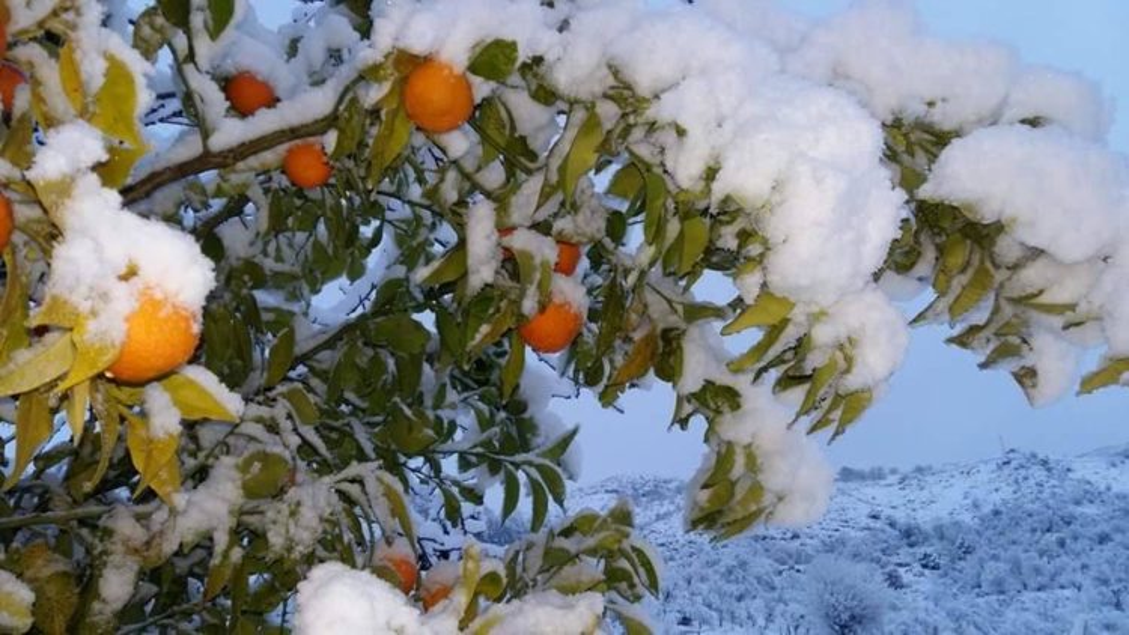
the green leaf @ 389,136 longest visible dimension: 0.09 m
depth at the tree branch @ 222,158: 1.49 m
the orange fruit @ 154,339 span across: 0.06 m
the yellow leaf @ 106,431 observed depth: 1.15 m
